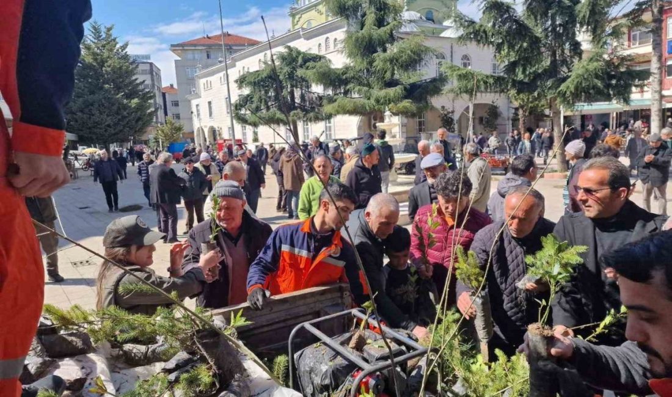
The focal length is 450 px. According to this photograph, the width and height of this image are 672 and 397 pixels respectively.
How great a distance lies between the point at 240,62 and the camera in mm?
45250

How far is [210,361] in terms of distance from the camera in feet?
5.42

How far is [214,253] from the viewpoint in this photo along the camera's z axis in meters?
2.65

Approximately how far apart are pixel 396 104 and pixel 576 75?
8.89 metres

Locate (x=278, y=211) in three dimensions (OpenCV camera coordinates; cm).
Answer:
(-152, 33, 1194)

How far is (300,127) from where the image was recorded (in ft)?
127

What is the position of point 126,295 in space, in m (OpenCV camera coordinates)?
(-1.02, 0.47, 2.19)

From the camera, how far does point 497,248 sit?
284cm

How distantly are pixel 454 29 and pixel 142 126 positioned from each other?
25229 millimetres

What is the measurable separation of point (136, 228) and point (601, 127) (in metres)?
33.6

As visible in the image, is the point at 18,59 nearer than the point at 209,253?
Yes

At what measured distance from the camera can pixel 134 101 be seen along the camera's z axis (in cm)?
3353

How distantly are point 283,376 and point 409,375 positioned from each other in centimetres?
55

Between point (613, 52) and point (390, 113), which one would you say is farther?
point (390, 113)

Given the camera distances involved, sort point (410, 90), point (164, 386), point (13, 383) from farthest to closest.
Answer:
point (410, 90) > point (164, 386) > point (13, 383)

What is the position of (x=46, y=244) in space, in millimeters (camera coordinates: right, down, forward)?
(-3299, 518, 5113)

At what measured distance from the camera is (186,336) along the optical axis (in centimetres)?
173

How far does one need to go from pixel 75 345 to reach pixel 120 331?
17 cm

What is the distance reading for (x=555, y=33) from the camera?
18.1 m

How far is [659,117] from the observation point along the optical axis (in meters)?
15.8

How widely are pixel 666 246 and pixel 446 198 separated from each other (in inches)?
94.9

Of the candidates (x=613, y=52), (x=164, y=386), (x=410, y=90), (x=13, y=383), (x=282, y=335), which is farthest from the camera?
(x=410, y=90)

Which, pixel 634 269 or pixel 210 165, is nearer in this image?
pixel 634 269
